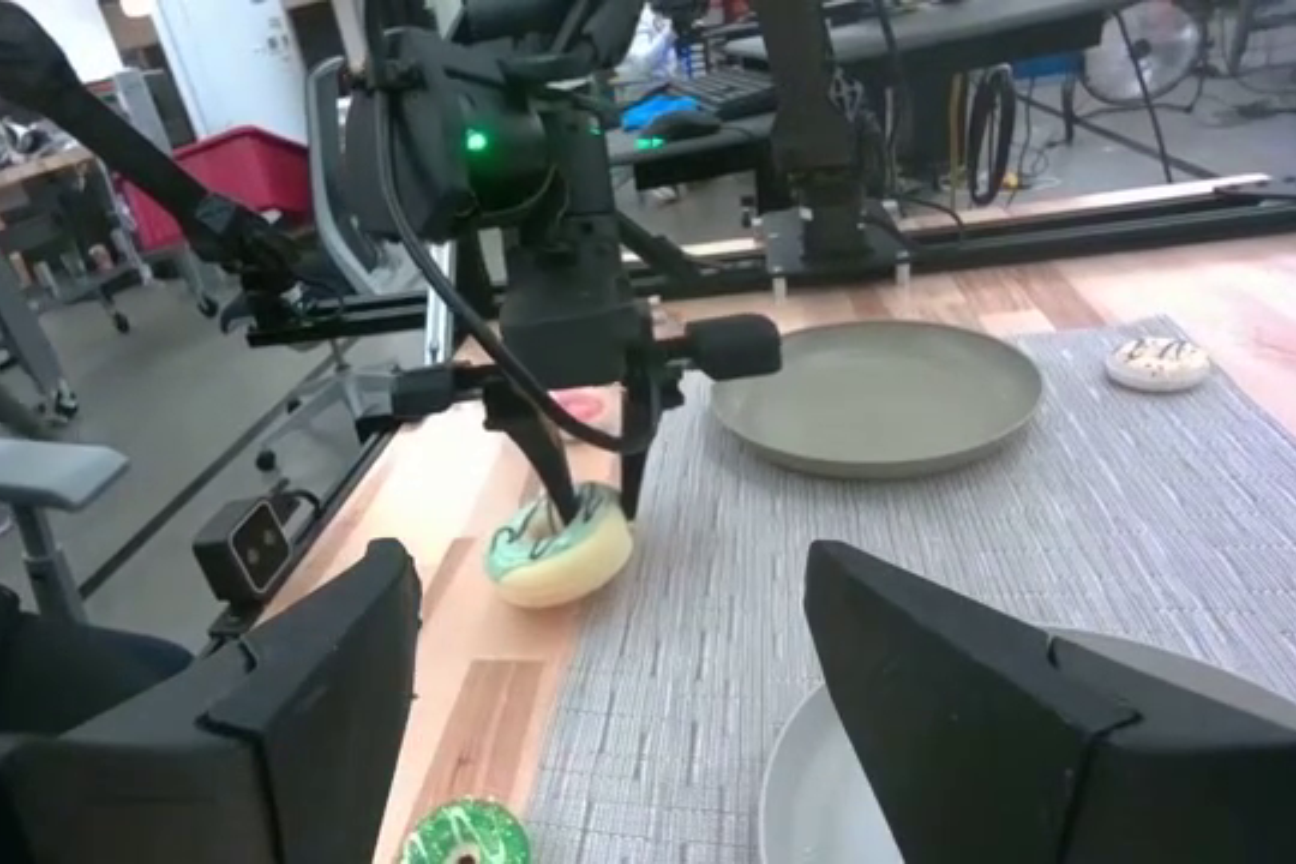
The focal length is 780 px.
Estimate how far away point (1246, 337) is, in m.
0.50
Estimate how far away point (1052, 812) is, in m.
0.06
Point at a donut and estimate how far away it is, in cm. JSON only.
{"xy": [550, 560], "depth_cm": 39.1}
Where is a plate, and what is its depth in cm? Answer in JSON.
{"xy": [898, 397], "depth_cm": 50.9}
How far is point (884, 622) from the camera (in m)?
0.09
